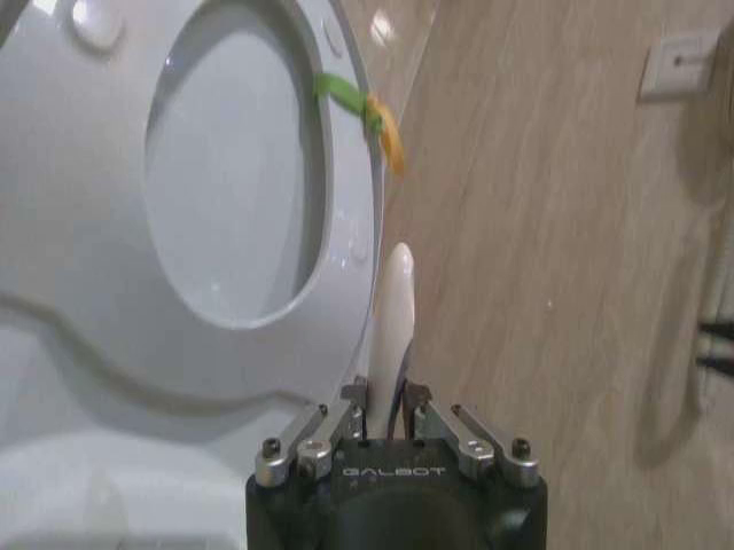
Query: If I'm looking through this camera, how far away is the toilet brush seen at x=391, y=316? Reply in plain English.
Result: Relative to the camera, the toilet brush seen at x=391, y=316 sits at a depth of 192 mm.
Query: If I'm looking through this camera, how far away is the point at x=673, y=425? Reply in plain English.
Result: Relative to the camera, the point at x=673, y=425 sits at a depth of 490 mm.
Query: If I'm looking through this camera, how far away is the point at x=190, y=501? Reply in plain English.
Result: Relative to the camera, the point at x=190, y=501 sits at a depth of 367 mm.
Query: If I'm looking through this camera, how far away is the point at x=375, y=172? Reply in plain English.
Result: Relative to the camera, the point at x=375, y=172 sits at a depth of 526 mm.
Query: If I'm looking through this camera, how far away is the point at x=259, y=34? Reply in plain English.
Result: Relative to the camera, the point at x=259, y=34 sits at a depth of 449 mm.
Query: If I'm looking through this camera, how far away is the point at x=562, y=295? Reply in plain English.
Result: Relative to the camera, the point at x=562, y=295 sits at a depth of 634 mm.
